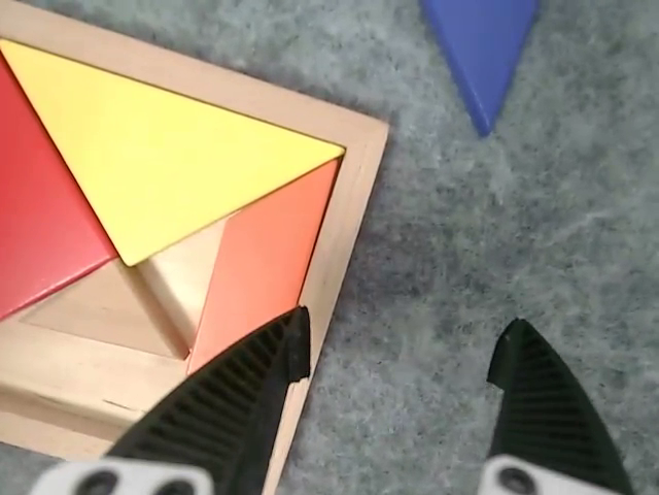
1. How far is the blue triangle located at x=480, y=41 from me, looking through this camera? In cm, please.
12.8 cm.
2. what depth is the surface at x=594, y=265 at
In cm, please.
14.4 cm.
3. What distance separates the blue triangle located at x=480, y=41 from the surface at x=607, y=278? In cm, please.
8.1 cm.
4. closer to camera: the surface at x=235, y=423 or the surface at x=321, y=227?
The surface at x=235, y=423.
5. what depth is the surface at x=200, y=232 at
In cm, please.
14.0 cm.
